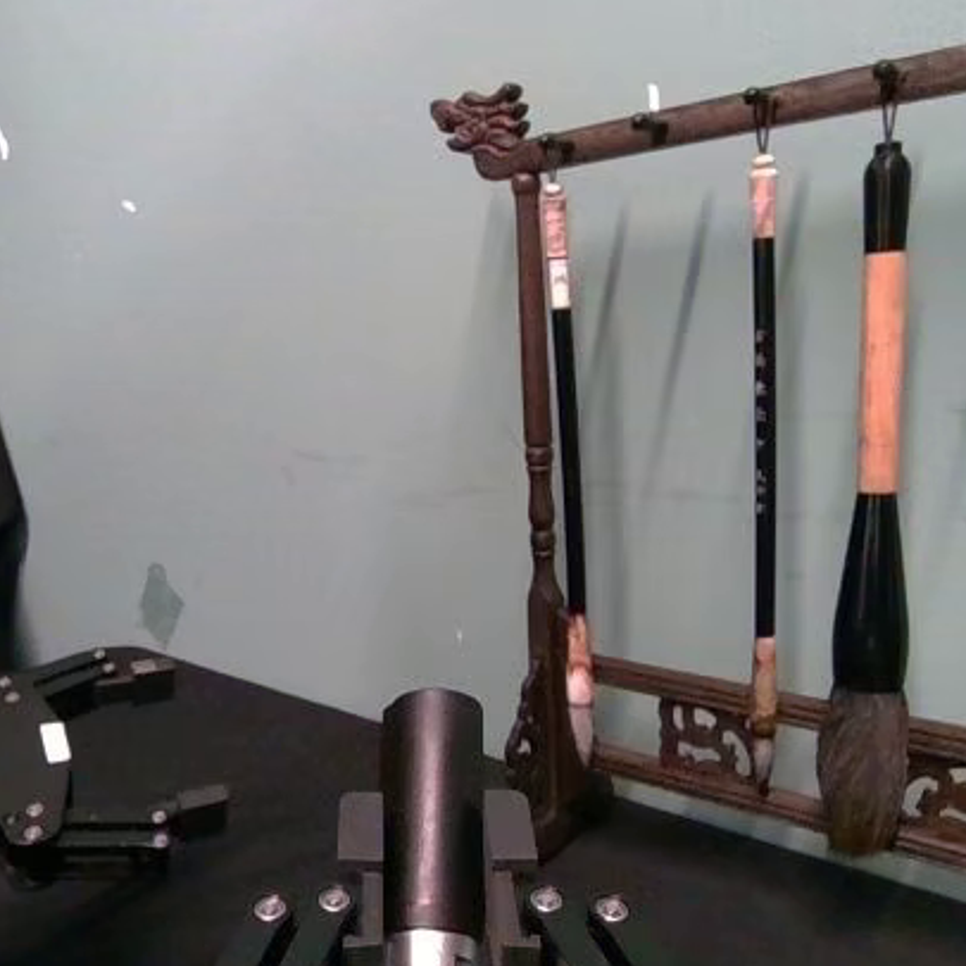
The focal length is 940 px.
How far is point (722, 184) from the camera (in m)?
0.40
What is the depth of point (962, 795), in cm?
34.4
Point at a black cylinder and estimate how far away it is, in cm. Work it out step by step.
Pixel: (434, 743)
Edge pixels: (430, 691), (434, 929)
Size in pixels = sqrt((434 - 430)^2 + (929 - 691)^2) = 238 px
Physical size ≈ 4.0 cm
Distance from the camera = focal length * physical size / size in pixels = 940 * 4.0 / 238 = 15.8 cm
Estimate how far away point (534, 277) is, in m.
0.40
